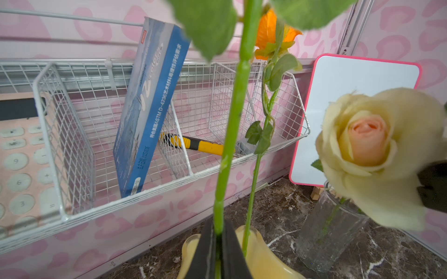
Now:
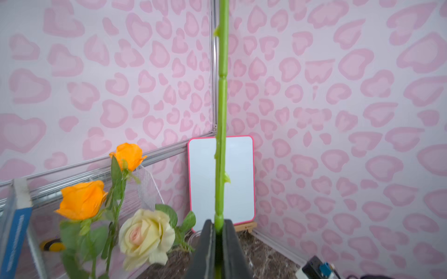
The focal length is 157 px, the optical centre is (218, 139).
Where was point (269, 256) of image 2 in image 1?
[404, 243]
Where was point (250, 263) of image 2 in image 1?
[371, 240]
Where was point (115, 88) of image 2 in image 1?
out of view
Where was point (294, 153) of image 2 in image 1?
out of view
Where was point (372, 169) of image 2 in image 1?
out of view
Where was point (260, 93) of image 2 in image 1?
out of view
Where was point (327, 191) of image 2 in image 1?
out of view
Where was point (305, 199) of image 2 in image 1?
out of view
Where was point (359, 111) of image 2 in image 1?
out of view
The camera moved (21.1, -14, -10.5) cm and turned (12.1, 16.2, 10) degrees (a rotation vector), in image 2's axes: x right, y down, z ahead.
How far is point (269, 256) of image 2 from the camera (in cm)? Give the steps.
Match in image 1: (404, 243)
Lens distortion: small, but non-square pixels can throw off triangulation
Estimated depth: about 58.3 cm
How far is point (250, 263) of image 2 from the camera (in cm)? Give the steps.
Match in image 1: (371, 240)
Lens distortion: small, but non-square pixels can throw off triangulation
Estimated depth: about 56.1 cm
